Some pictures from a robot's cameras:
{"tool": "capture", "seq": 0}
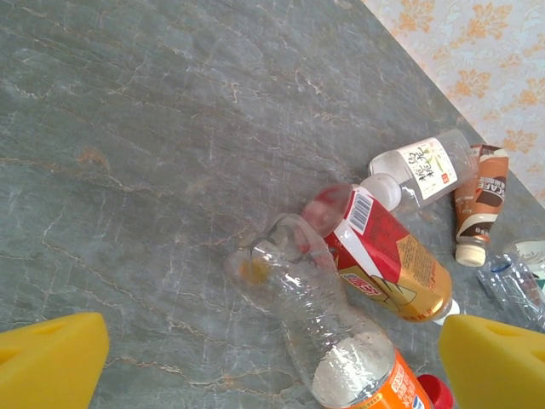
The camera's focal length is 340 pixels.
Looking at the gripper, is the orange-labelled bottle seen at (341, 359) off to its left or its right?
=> Right
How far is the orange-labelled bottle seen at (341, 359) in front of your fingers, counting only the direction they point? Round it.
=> 9 cm
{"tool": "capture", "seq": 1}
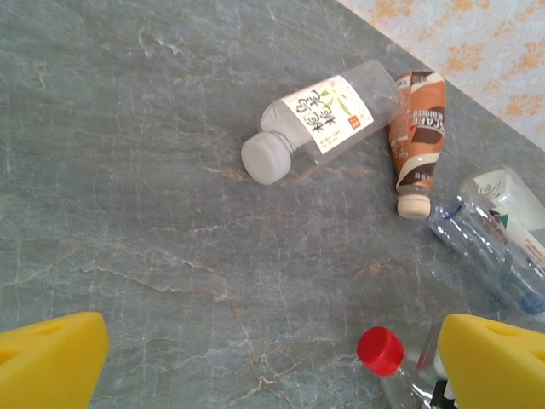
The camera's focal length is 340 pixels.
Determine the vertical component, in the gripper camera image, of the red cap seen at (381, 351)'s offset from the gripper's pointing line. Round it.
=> 13 cm down
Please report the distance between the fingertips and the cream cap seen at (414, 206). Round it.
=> 29 cm
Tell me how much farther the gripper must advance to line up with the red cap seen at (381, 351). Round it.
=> 11 cm
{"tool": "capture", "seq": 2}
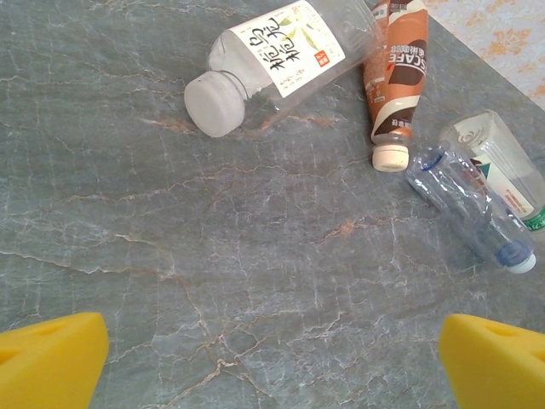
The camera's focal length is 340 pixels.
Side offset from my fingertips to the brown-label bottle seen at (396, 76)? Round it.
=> 11 cm right
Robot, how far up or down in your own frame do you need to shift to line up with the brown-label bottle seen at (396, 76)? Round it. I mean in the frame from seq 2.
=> 5 cm up
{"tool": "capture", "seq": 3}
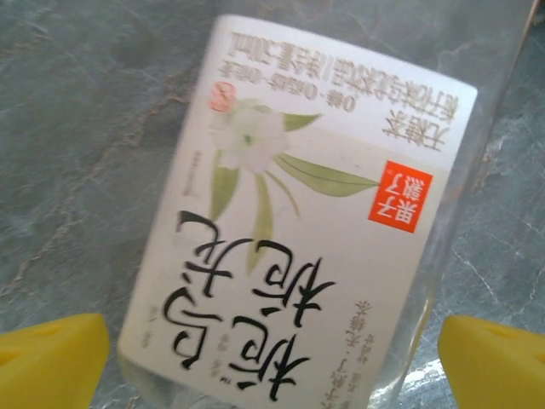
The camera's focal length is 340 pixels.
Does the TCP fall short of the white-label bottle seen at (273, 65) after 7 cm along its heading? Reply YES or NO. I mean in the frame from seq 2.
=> YES
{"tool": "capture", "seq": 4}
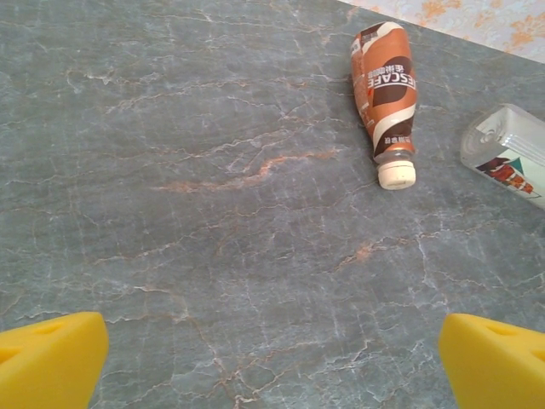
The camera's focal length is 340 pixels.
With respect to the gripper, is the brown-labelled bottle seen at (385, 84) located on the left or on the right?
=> Right
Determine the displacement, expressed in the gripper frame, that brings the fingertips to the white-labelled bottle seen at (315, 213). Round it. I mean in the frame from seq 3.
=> 1 cm right, 4 cm up and 1 cm back
